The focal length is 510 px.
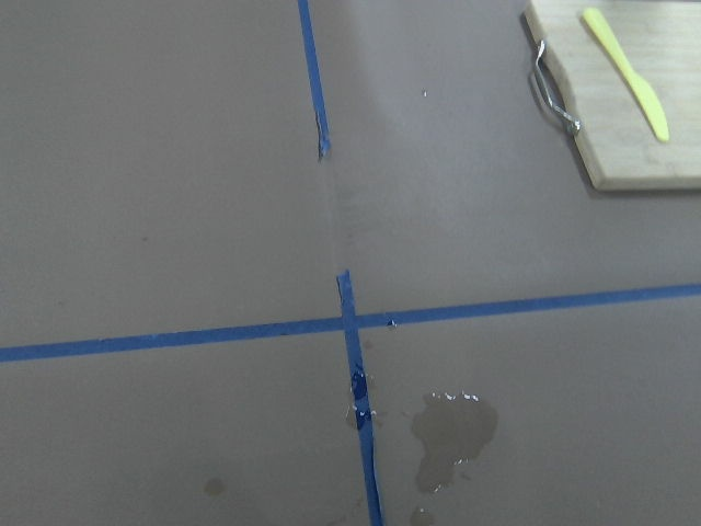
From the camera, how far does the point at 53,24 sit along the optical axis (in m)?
0.476

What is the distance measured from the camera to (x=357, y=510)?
1.008ft

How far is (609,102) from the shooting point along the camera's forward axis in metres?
0.472

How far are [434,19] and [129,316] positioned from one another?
1.377ft

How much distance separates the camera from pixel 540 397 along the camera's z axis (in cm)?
35.2

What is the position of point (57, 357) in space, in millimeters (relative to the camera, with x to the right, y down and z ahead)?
(-192, 60, 333)

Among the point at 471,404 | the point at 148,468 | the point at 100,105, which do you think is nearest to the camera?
the point at 148,468

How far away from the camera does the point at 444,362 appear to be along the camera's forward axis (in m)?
0.357

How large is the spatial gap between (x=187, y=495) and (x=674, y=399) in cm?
33.4

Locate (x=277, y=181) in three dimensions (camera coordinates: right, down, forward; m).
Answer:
(-0.060, -0.069, 0.417)

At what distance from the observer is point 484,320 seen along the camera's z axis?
14.78 inches

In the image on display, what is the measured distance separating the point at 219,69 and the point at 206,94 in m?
0.034

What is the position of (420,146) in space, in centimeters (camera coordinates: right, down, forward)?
(6.1, -10.5, 44.9)

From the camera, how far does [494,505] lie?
0.315 metres

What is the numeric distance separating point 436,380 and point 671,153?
0.304m

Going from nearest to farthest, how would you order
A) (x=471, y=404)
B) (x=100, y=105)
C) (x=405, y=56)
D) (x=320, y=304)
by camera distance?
1. (x=471, y=404)
2. (x=320, y=304)
3. (x=100, y=105)
4. (x=405, y=56)

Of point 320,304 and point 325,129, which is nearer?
point 320,304

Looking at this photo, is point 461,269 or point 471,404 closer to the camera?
point 471,404

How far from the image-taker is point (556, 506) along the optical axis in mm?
319

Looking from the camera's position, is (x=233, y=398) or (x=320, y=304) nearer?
(x=233, y=398)

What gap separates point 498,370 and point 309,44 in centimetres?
35.2

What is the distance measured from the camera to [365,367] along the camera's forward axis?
0.349 meters

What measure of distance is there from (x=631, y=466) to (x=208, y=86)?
44.7 cm
